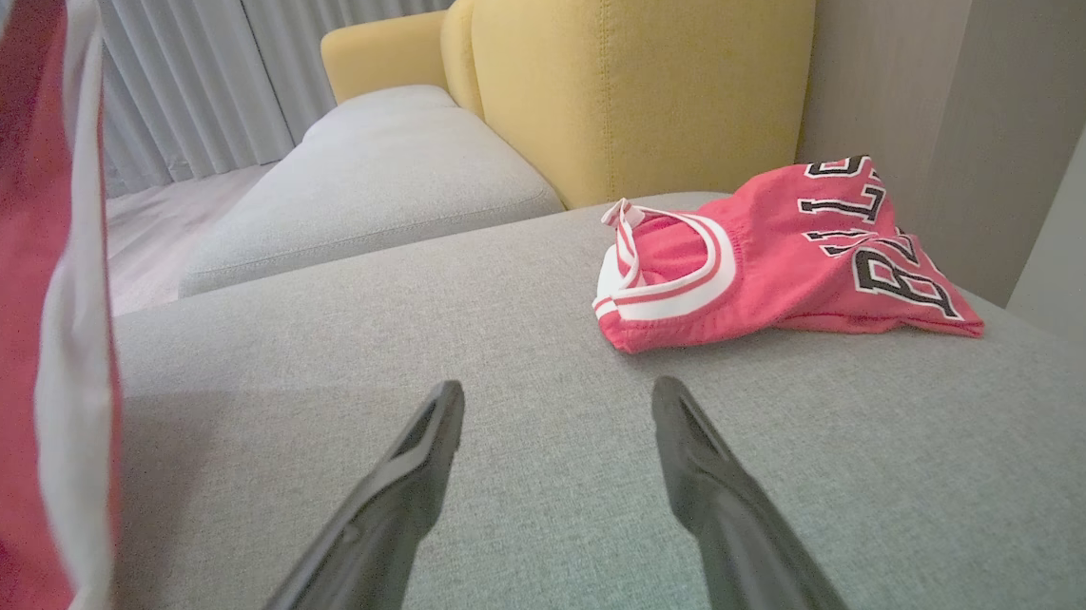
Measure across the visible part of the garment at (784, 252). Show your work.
Physical size ≈ 19.4 cm
Edge pixels: (603, 261), (921, 246)
Size in pixels = √((921 - 603)² + (261 - 246)²) = 318 px
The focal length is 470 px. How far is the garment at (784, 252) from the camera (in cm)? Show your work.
Depth = focal length × physical size / size in pixels = 470 × 19.4 / 318 = 28.7 cm
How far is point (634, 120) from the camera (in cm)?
57.9
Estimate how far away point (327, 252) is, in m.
0.629
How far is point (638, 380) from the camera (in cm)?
24.2
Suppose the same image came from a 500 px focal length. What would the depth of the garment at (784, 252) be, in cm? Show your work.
Depth = focal length × physical size / size in pixels = 500 × 19.4 / 318 = 30.5 cm
